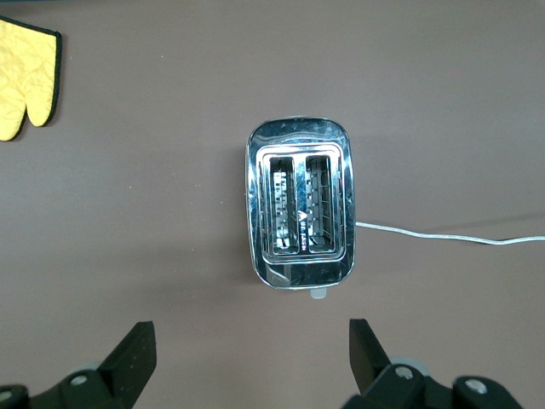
* **wrist-cam fingertip alignment to the toaster:** 0.051 meters to the right, then 0.025 meters up
* **the toaster forward separation from the gripper tips along the gripper's axis:** 0.312 meters
